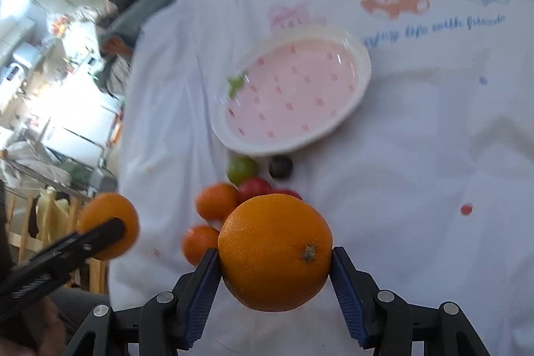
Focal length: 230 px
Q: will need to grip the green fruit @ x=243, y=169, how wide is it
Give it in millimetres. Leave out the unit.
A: 33
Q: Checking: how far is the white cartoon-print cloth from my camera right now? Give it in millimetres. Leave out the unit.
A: 142
